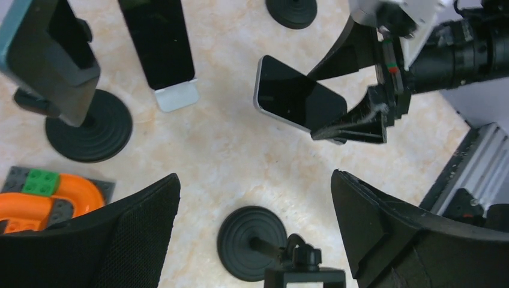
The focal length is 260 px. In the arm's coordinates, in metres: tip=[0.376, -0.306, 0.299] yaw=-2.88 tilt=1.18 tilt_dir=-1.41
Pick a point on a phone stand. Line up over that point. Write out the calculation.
Phone stand: at (248, 245)
Spot straight below the gripper: (216, 206)
Gap right in the picture ≈ 0.051 m
Gap up in the picture ≈ -0.057 m
Picture right, in the arm's axes = (cos(yaw), sin(yaw)) = (cos(-2.88), sin(-2.88)) = (-0.966, -0.259)
Picture up, in the arm's axes = (-sin(yaw), cos(yaw)) = (0.259, -0.966)
Move = gap right · picture right + gap up · picture up = 0.051 · (-0.966, -0.259) + (-0.057) · (0.259, -0.966) = (-0.064, 0.042) m
Target = tip + move = (0.376, -0.306) + (-0.064, 0.042) = (0.312, -0.264) m
Distance to move = √((-0.064)² + 0.042²) = 0.077 m
Lined up already (within 0.02 m)? 0.077 ≥ 0.02, so no
